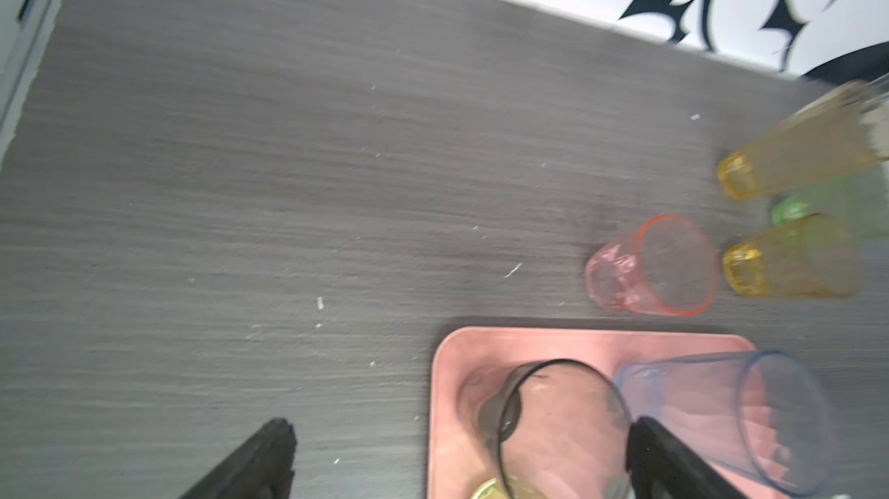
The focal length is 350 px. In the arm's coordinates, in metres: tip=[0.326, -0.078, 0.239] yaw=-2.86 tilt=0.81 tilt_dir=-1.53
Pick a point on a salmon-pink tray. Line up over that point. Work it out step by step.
Salmon-pink tray: pixel (478, 346)
Spot straight below the gripper: (390, 386)
Offset right in the picture ≈ 0.080 m
Offset up in the picture ≈ 0.031 m
Picture right, in the arm's axes = (cos(yaw), sin(yaw)) = (cos(-2.86), sin(-2.86)) = (-0.961, -0.278)
Picture up, in the arm's axes = (-sin(yaw), cos(yaw)) = (0.278, -0.961)
Move = offset right × picture right + offset up × picture up = 0.080 × (-0.961, -0.278) + 0.031 × (0.278, -0.961) = (-0.068, -0.052) m
New position = tip + move = (0.326, -0.078) + (-0.068, -0.052) = (0.258, -0.130) m
Distance to move = √((-0.068)² + (-0.052)²) = 0.086 m
Already lined up (within 0.02 m)? 0.086 ≥ 0.02, so no
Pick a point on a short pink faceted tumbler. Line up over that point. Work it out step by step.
Short pink faceted tumbler: pixel (638, 273)
Spot straight below the gripper: (390, 386)
Offset right in the picture ≈ 0.193 m
Offset up in the picture ≈ 0.085 m
Picture right, in the arm's axes = (cos(yaw), sin(yaw)) = (cos(-2.86), sin(-2.86)) = (-0.961, -0.278)
Picture up, in the arm's axes = (-sin(yaw), cos(yaw)) = (0.278, -0.961)
Move = offset right × picture right + offset up × picture up = 0.193 × (-0.961, -0.278) + 0.085 × (0.278, -0.961) = (-0.162, -0.135) m
New position = tip + move = (0.326, -0.078) + (-0.162, -0.135) = (0.164, -0.213) m
Distance to move = √((-0.162)² + (-0.135)²) = 0.211 m
Already lined up (within 0.02 m)? 0.211 ≥ 0.02, so no
